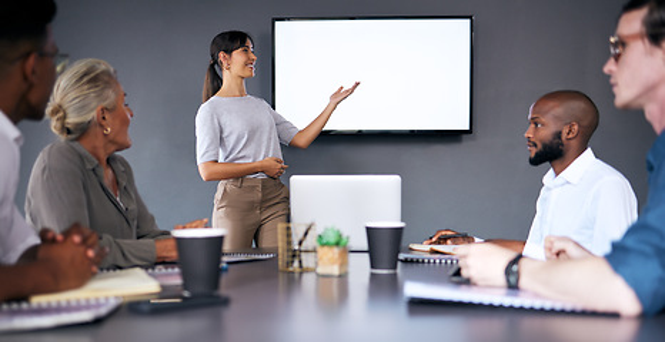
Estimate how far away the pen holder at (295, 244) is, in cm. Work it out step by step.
Edges: (296, 224), (296, 272)
Real size ≈ 11.7 cm
Apparent size = 272 − 224 = 48 px
Focal length ≈ 630 px
Distance from the camera = focal length × real size ÷ apparent size = 630 × 11.7 ÷ 48 = 153.6 cm
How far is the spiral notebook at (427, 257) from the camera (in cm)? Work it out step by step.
Edges: (398, 256), (456, 260)
Real size ≈ 16.2 cm
Apparent size = √((456 − 398)² + (260 − 256)²) = 58 px
Distance from the camera = focal length × real size ÷ apparent size = 630 × 16.2 ÷ 58 = 176.0 cm
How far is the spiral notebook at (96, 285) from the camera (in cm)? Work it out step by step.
Edges: (28, 298), (159, 282)
Real size ≈ 23.9 cm
Apparent size = √((159 − 28)² + (298 − 282)²) = 132 px
Distance from the camera = focal length × real size ÷ apparent size = 630 × 23.9 ÷ 132 = 114.1 cm
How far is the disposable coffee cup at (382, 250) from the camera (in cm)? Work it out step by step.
Edges: (385, 221), (385, 273)
Real size ≈ 12.6 cm
Apparent size = 273 − 221 = 52 px
Distance from the camera = focal length × real size ÷ apparent size = 630 × 12.6 ÷ 52 = 152.7 cm
